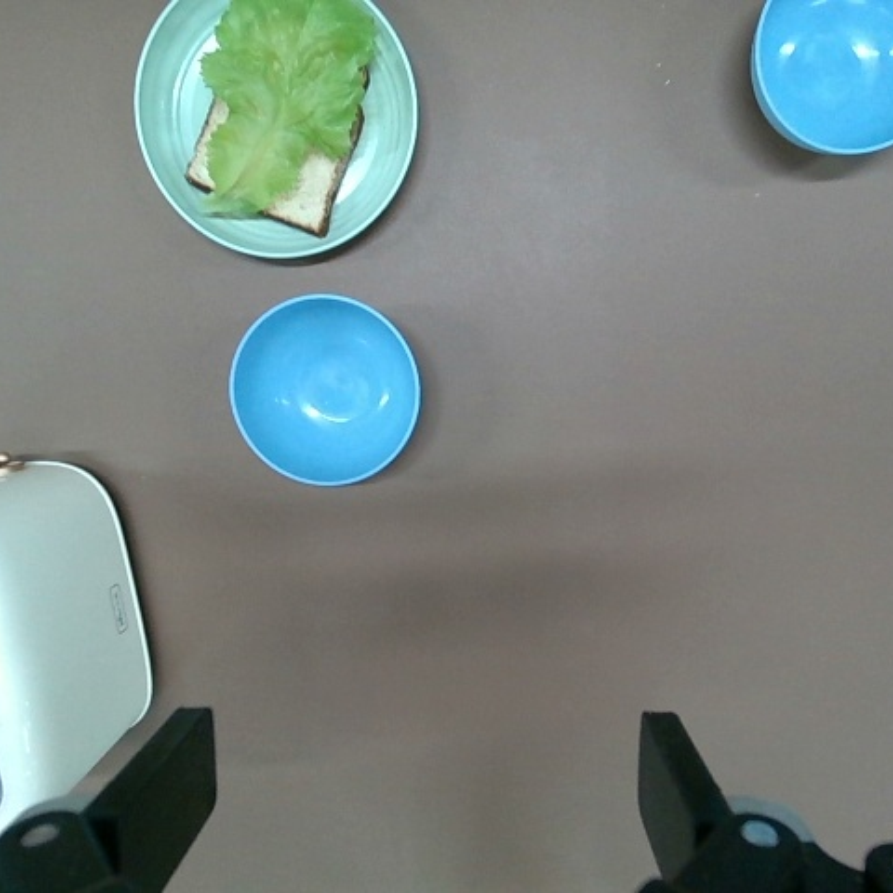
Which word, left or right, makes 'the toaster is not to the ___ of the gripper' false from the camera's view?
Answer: left
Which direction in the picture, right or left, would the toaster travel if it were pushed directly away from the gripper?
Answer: left
